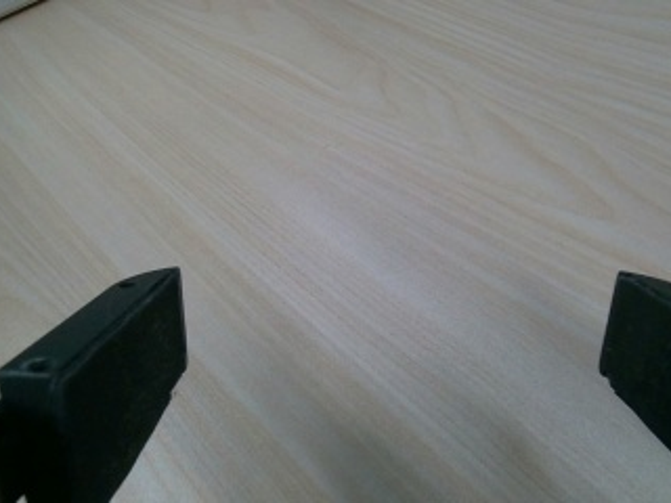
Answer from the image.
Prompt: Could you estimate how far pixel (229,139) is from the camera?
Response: About 0.199 meters.

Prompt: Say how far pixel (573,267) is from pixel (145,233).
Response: About 0.154 meters.

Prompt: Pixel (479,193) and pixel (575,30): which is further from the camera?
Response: Pixel (575,30).

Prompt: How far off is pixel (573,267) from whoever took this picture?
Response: About 0.147 meters.

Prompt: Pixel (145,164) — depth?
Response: About 0.196 meters.

